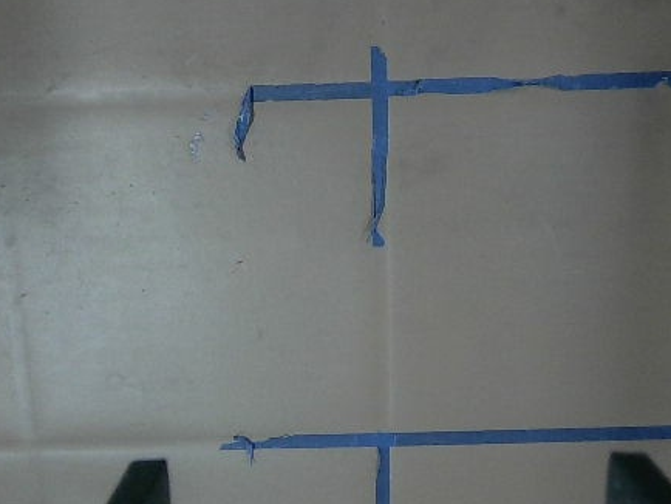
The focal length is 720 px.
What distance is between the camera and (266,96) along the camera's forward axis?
1.478 feet

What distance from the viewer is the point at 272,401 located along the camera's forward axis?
502mm

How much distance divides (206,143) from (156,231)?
0.07 m

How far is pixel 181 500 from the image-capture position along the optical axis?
0.52m

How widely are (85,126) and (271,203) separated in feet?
0.42

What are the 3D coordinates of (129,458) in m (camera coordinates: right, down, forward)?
(-0.145, 0.145, 0.514)

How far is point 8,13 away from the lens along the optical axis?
437 millimetres

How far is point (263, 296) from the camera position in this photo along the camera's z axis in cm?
48.3

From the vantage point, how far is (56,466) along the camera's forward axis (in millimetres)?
515

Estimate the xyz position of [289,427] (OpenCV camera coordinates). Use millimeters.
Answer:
(-32, 122, 507)

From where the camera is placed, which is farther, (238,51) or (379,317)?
(379,317)

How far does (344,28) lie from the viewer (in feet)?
1.44

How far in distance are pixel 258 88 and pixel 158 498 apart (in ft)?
1.13

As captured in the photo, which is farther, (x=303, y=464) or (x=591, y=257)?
(x=303, y=464)

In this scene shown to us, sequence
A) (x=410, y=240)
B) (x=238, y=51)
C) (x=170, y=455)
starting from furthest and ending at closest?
(x=170, y=455) > (x=410, y=240) > (x=238, y=51)

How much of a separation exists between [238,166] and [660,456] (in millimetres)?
355

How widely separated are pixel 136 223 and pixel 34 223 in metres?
0.07

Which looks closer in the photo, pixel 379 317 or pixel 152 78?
pixel 152 78

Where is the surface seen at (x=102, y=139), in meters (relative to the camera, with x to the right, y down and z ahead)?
(-0.149, -0.072, 0.457)

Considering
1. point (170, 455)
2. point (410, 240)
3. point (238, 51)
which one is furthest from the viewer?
point (170, 455)

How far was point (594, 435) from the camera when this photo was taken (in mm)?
508

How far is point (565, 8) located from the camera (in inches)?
17.22

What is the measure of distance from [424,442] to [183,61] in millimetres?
305
